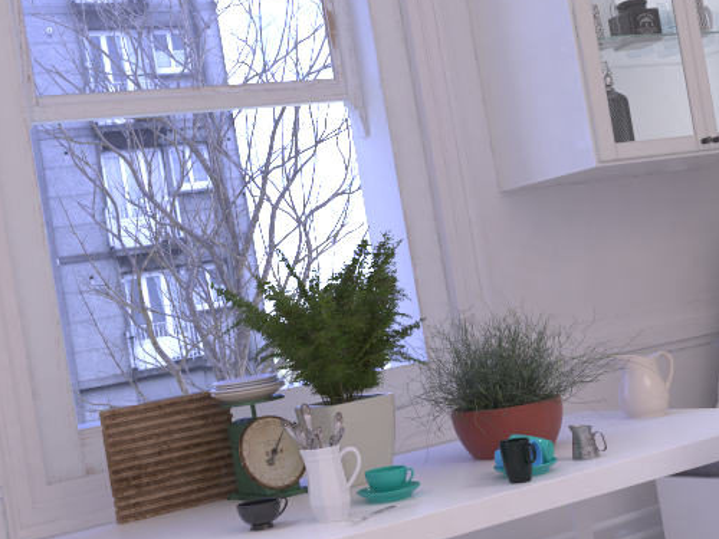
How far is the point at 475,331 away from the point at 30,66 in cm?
138

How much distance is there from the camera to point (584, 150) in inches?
132

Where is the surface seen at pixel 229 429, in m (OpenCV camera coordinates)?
(-0.28, 0.34, 2.71)

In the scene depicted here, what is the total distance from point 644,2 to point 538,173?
0.53 m

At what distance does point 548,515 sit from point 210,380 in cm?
344

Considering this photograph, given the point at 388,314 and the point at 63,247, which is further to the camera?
the point at 63,247

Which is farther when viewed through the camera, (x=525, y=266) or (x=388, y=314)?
(x=525, y=266)

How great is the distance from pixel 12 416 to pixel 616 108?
1719 millimetres

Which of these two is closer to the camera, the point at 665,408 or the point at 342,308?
the point at 342,308

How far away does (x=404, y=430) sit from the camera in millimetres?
3371

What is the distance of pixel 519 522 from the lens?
355cm

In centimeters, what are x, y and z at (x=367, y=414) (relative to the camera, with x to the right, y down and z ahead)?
(2, 30, 262)

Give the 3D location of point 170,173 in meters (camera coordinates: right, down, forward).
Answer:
(-1.01, -0.52, 6.79)

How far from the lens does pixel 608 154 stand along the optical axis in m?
3.34

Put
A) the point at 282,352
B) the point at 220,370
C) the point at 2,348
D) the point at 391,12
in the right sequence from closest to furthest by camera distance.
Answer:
the point at 282,352
the point at 2,348
the point at 391,12
the point at 220,370

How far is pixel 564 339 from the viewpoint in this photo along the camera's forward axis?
146 inches

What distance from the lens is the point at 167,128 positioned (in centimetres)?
681

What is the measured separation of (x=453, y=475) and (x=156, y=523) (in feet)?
1.98

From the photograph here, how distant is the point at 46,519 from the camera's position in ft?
9.24

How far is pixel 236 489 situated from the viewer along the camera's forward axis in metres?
2.75

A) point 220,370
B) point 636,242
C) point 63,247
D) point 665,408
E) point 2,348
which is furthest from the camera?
point 63,247

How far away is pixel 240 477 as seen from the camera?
2.69 m

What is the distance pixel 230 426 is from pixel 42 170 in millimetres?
4016
